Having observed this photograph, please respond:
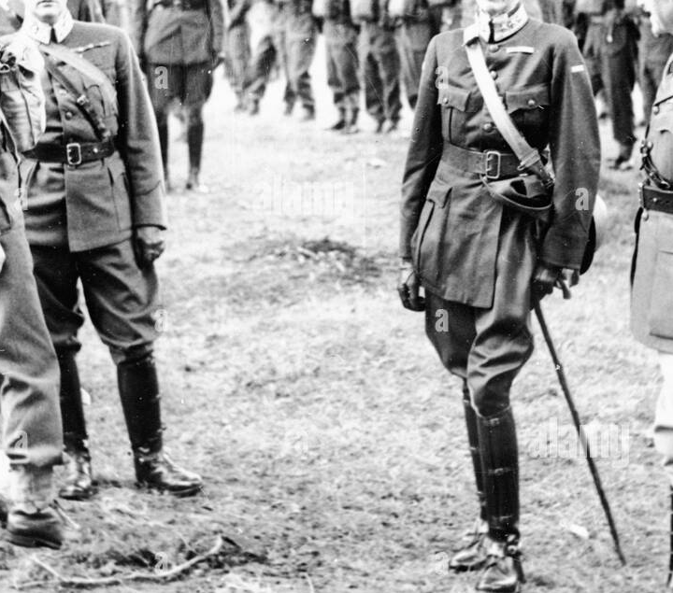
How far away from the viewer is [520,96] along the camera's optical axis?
18.5 ft

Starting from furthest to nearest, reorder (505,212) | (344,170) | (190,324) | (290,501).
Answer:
(344,170) → (190,324) → (290,501) → (505,212)

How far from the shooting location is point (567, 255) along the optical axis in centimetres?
566

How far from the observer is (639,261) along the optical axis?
5245mm

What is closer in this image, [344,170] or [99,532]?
[99,532]

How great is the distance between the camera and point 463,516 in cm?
674

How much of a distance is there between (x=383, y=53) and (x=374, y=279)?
7.97 metres

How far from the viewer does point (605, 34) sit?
15477mm

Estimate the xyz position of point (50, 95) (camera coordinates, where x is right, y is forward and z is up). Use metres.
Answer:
(-1.07, 6.35, 0.75)

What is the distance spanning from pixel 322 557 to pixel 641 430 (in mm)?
2032

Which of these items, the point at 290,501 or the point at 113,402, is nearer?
the point at 290,501

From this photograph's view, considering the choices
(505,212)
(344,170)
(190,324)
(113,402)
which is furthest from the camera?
(344,170)

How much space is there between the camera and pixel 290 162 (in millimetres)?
15753

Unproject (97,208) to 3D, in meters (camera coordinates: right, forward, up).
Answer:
(-0.90, 6.43, 0.33)

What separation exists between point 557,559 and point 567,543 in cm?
18

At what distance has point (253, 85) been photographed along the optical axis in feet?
68.2

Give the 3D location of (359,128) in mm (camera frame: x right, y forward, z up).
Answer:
(250, 18602, 1838)

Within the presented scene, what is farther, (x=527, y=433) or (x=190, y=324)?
(x=190, y=324)

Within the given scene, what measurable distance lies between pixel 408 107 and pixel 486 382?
14527 millimetres

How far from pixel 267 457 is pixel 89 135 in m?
1.83

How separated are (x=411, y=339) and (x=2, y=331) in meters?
3.75

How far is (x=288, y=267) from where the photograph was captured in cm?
1103

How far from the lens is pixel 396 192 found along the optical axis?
44.7 feet
